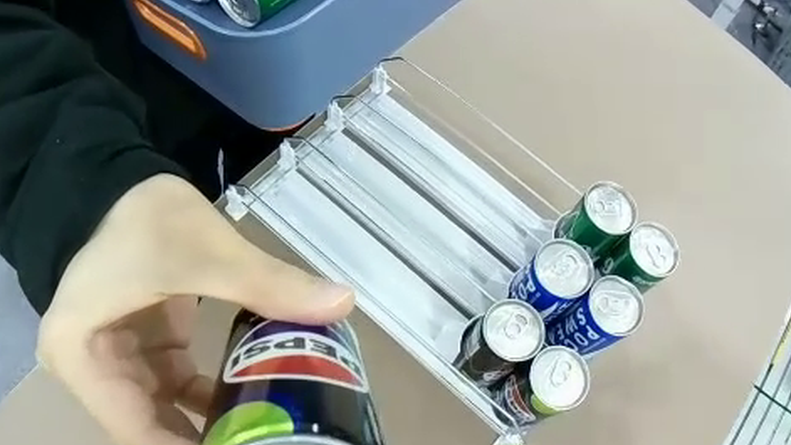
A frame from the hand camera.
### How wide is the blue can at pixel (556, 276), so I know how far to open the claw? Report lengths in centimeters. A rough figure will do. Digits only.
6

